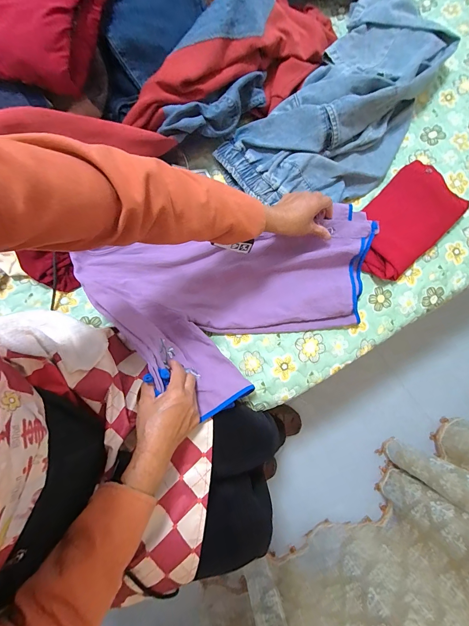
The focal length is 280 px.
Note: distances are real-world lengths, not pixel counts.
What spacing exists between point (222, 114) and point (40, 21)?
27.9cm

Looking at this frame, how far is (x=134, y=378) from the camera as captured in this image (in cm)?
42.7

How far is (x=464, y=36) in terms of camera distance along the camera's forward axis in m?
0.639

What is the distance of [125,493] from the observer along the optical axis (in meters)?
0.319

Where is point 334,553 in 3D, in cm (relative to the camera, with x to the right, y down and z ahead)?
(25.4, 60.2, 71.0)

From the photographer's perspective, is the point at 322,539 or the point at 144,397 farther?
the point at 322,539

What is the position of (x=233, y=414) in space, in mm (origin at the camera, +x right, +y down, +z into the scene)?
(0, 167, 470)

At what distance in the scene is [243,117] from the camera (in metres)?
0.580

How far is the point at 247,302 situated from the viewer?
51.1 cm

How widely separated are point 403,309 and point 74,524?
23.01 inches

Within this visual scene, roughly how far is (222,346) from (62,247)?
0.311 m

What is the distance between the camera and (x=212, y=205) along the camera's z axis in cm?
33.9

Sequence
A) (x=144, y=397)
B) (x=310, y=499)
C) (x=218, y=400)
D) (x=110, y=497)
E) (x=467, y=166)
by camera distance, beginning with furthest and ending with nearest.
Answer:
(x=310, y=499) > (x=467, y=166) > (x=218, y=400) > (x=144, y=397) > (x=110, y=497)

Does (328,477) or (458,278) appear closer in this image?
(458,278)

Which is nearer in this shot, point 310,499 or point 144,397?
point 144,397

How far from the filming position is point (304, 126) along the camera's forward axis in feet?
1.727

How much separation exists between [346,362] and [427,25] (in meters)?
0.746

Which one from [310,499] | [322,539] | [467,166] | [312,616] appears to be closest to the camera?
[467,166]

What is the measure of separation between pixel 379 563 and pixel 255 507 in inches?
16.91

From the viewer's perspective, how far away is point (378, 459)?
897 mm

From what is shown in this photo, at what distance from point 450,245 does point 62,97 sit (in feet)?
2.411

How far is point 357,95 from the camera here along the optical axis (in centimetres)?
50.2

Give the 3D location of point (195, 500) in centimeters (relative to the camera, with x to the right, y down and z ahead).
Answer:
(-5.4, 26.6, 40.7)
